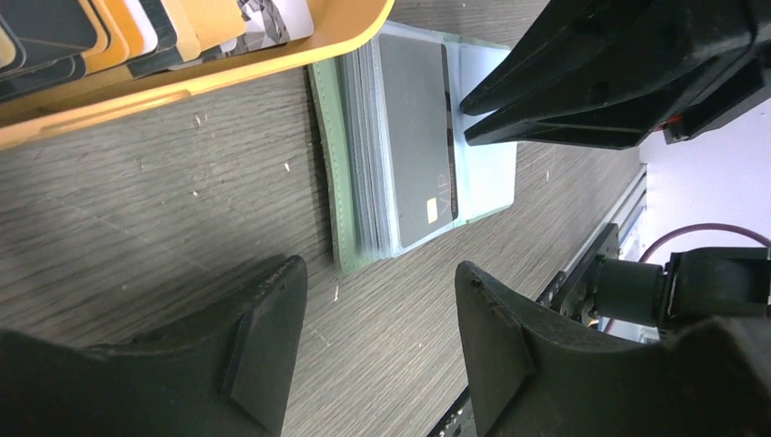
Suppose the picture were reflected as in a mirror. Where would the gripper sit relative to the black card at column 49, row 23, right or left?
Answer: Left
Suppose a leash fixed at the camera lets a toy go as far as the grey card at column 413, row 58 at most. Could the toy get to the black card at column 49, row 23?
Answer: Yes
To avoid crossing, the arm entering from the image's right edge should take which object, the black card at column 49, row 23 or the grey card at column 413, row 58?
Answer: The grey card
